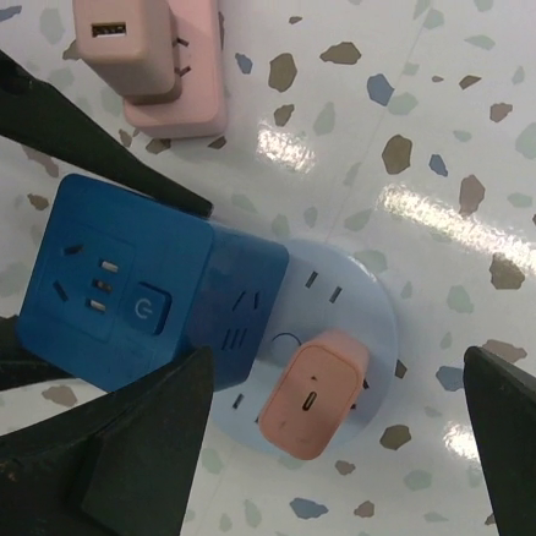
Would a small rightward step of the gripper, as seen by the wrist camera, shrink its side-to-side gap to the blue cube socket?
No.
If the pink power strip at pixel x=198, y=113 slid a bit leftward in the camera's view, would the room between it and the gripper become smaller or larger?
Larger.
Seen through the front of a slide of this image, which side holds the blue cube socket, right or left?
Left.
